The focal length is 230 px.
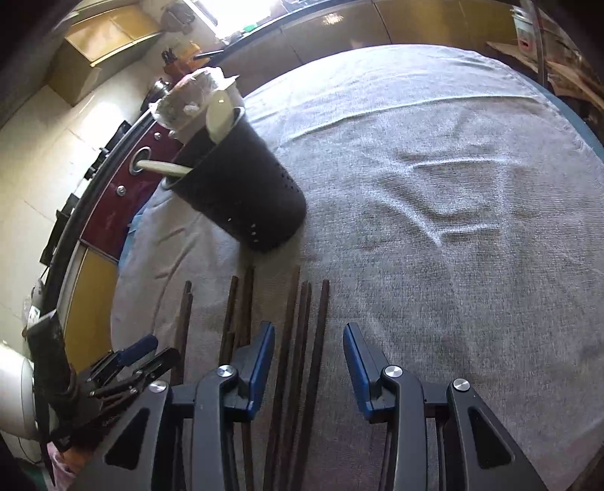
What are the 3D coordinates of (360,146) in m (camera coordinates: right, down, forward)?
(0.055, -0.122, 0.208)

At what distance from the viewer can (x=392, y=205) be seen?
164mm

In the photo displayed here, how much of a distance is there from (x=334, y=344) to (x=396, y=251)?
0.244ft

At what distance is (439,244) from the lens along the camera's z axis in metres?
0.14

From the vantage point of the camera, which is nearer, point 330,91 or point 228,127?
point 228,127

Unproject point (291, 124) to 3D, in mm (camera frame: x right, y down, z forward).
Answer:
(-21, -207, 291)

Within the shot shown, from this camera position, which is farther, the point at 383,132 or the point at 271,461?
the point at 383,132

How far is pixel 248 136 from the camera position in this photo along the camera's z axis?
0.13 meters

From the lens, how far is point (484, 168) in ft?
0.45

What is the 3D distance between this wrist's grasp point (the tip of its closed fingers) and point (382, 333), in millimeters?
46

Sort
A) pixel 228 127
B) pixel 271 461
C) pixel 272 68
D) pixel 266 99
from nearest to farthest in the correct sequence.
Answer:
pixel 271 461
pixel 228 127
pixel 266 99
pixel 272 68

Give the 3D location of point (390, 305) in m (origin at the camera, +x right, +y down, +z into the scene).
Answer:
(0.053, 0.024, 0.137)

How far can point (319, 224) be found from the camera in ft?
0.62

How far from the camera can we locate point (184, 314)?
0.23 metres

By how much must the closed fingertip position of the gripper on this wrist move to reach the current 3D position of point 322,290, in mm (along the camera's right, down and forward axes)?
(11, -20, 33)

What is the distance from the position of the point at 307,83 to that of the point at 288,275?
40.6 centimetres

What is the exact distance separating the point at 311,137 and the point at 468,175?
0.608 ft

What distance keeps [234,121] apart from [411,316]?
7.22 inches

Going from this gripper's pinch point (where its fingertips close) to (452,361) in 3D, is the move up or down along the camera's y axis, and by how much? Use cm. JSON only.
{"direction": "down", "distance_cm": 1.8}

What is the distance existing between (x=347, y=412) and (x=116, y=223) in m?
0.63

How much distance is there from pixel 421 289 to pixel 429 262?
0.02 m

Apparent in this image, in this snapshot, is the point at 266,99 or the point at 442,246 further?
the point at 266,99

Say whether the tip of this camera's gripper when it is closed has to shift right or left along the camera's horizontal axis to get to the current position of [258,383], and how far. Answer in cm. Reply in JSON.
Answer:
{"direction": "left", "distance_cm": 1.9}

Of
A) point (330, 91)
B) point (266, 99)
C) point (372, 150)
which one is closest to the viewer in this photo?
point (372, 150)

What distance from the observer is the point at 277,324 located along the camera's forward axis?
0.17 m

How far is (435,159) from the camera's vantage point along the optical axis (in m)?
0.16

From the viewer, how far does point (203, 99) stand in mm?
314
